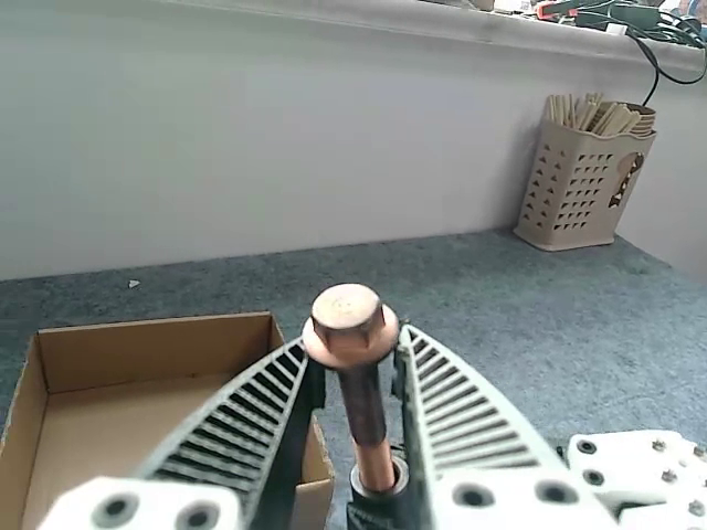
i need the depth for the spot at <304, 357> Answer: 0.115 metres.
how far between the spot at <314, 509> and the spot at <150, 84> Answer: 0.353 metres.
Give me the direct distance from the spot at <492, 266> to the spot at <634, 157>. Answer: 0.247 metres.
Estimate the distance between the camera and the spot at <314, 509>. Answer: 0.254 metres.
